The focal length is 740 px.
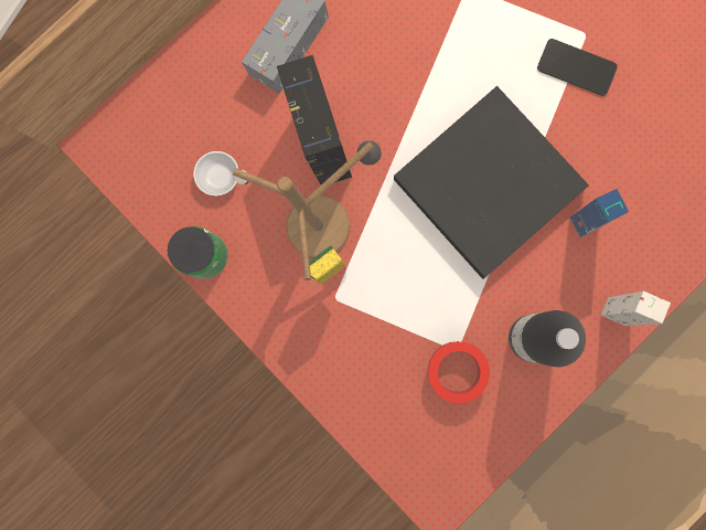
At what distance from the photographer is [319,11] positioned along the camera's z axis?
1.383 metres

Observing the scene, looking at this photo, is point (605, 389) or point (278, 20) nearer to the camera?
point (278, 20)

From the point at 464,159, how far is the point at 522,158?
10.6 centimetres

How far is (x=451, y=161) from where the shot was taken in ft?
4.458

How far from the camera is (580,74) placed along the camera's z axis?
1.393 metres

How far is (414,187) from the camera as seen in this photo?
135.9 centimetres

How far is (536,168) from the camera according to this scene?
1346 mm

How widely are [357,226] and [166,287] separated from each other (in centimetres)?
103.1

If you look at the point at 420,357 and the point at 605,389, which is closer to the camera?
the point at 420,357

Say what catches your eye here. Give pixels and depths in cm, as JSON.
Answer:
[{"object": "bottle", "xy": [547, 338], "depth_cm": 109.2}, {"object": "phone", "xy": [577, 66], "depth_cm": 139.5}, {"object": "box", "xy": [599, 212], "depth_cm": 119.9}]

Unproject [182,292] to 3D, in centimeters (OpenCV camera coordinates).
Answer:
(-51.0, 8.1, 224.7)

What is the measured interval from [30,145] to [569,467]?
6.082 ft

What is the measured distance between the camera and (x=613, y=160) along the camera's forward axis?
1382 mm

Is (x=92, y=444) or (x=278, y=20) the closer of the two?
(x=278, y=20)

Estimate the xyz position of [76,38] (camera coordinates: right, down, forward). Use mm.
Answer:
(-458, -377, 1255)

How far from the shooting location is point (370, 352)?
1380mm

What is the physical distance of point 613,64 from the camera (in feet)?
4.561

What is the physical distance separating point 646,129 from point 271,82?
0.717 metres
